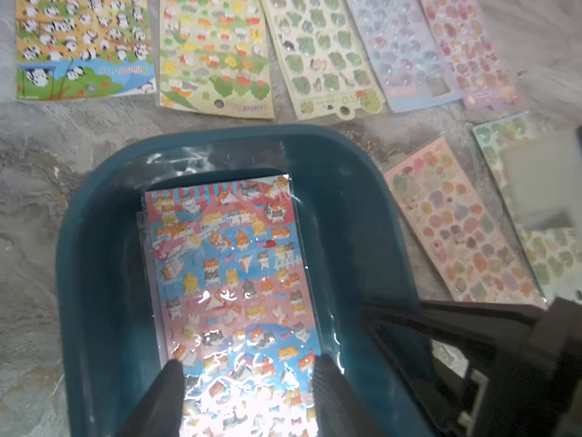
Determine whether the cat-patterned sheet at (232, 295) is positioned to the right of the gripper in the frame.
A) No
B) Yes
A
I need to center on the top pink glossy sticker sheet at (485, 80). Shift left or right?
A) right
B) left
A
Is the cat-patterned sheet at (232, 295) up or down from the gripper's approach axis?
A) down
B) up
A
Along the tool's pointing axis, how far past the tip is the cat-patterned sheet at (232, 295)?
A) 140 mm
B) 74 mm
B
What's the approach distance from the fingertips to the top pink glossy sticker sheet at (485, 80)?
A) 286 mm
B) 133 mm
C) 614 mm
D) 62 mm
A
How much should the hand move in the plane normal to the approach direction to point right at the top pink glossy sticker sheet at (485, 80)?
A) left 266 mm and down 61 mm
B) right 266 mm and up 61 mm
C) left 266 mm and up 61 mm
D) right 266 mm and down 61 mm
B
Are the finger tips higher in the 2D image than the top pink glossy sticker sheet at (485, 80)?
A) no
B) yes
A
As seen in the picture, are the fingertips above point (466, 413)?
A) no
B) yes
B
